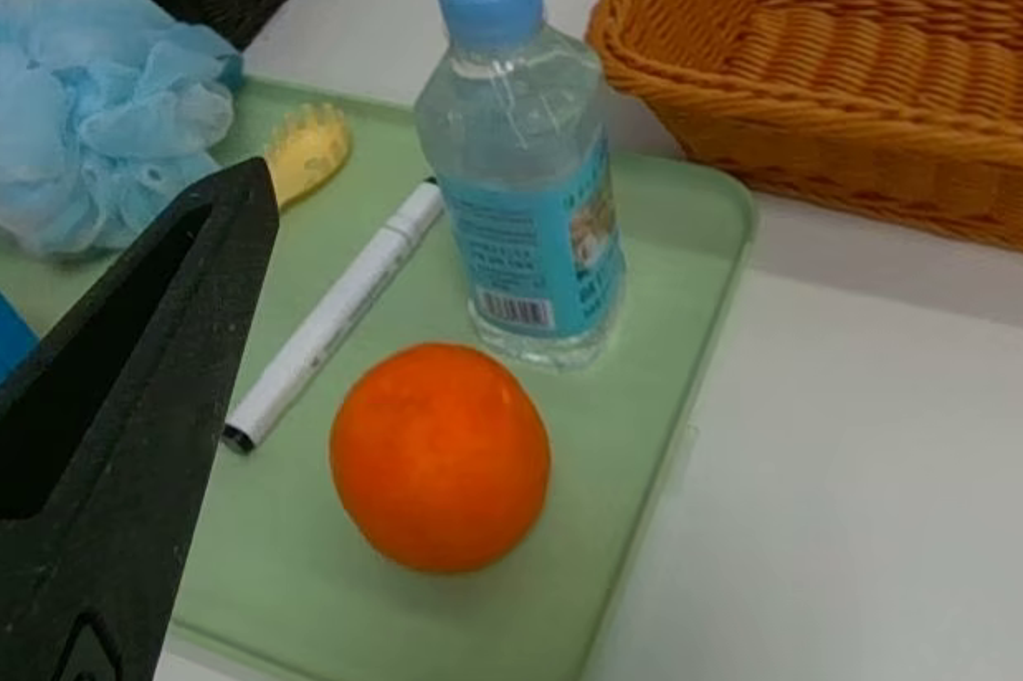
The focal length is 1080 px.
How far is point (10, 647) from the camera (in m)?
0.069
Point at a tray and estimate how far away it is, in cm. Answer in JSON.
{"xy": [445, 655], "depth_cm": 36.3}
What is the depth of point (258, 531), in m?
0.400
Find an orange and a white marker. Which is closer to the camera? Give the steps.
Orange: pixel (438, 427), depth ≈ 34.1 cm
White marker: pixel (351, 295), depth ≈ 46.3 cm
Compare the depths: 34.1 < 46.3
Closer to the camera: orange
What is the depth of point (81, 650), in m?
0.078
